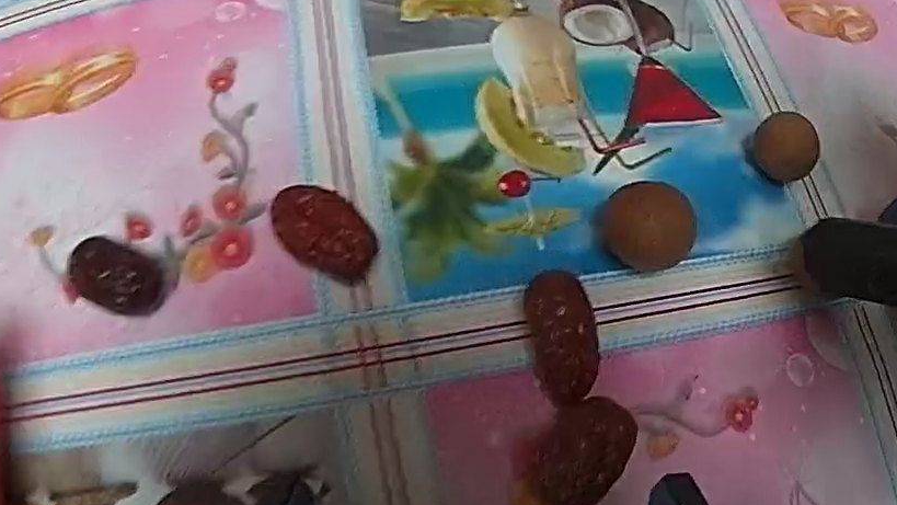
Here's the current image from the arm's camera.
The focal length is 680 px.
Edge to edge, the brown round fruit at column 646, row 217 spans 25 mm.
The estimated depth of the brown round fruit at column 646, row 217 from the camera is 162 mm.
